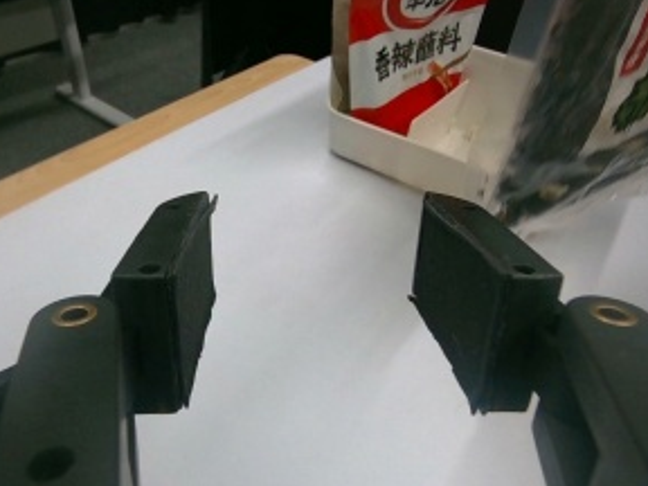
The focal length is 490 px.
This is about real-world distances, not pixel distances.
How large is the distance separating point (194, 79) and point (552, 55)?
6.808 ft

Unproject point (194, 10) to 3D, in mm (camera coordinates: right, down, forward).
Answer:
(-715, -1281, 2659)

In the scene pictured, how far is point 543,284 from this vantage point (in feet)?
0.263

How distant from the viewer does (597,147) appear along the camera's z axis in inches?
8.97

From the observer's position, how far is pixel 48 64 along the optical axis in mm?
2021

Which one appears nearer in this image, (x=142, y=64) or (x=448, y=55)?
(x=448, y=55)

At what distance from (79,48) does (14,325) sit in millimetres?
1687

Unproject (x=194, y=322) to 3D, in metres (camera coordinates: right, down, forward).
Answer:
(-0.024, 0.015, 0.089)

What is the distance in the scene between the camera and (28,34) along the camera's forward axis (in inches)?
61.69

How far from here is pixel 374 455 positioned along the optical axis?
0.268 m

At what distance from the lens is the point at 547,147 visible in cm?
21.8

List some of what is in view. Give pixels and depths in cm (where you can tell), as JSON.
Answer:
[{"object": "white divided box", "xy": [439, 142]}, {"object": "red packet", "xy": [406, 46], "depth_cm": 43.9}, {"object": "bag", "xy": [597, 86], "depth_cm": 20.3}]

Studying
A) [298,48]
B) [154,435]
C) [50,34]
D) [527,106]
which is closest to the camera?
[527,106]

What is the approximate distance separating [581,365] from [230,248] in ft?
1.065

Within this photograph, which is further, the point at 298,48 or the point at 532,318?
the point at 298,48

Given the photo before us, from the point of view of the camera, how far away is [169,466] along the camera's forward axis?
0.810 feet

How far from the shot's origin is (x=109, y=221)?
38.1cm

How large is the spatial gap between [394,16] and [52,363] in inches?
16.26
